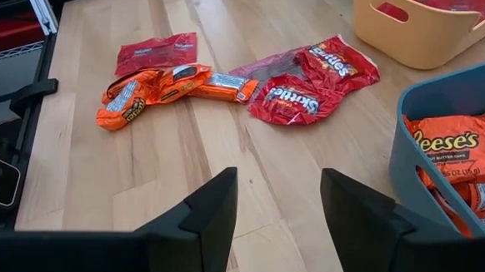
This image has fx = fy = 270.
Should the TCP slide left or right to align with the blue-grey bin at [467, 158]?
The blue-grey bin at [467, 158] lies to the gripper's right.
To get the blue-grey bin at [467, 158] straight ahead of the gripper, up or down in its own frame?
For pointing at the blue-grey bin at [467, 158], the required vertical shift in the gripper's own frame is down.
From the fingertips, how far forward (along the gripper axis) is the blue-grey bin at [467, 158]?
Projected onto the approach axis, the distance from the fingertips to the blue-grey bin at [467, 158] comes to 6.9 cm.
